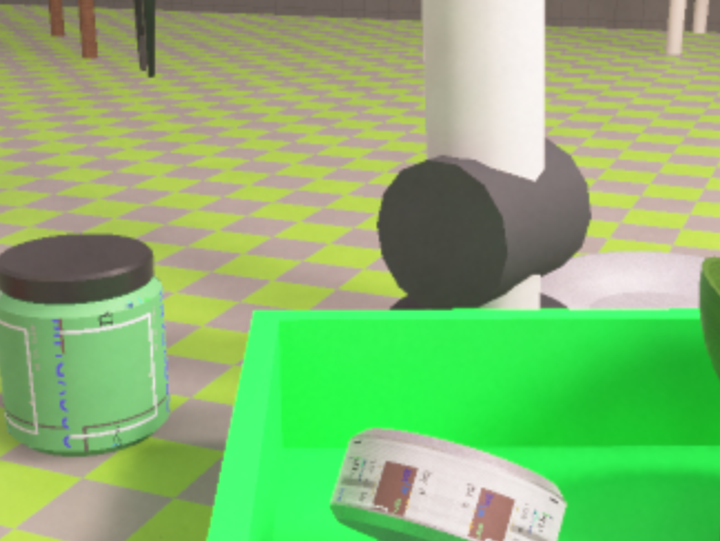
Let me know the depth of the jar @ (80, 342).
[1] 56.9 centimetres
[2] 26.6 centimetres
Answer: 1
Tell me the distance from the viewpoint to the point at (311, 49).
[1] 222.1 centimetres
[2] 145.4 centimetres
Answer: 1
Camera-wise, the can @ (448, 504) or the point at (313, 340), which is closer?
[1] the can @ (448, 504)
[2] the point at (313, 340)
Answer: 1
distance camera the point at (714, 87)
[1] 83.8 centimetres
[2] 177.7 centimetres
Answer: 2
Which sits closer to the camera, the point at (550, 196) or the point at (676, 276), in this frame?
[1] the point at (676, 276)
[2] the point at (550, 196)
Answer: 2
Which is nearer in depth, the point at (603, 218) or the point at (54, 404)?
[1] the point at (54, 404)
[2] the point at (603, 218)
Answer: 1
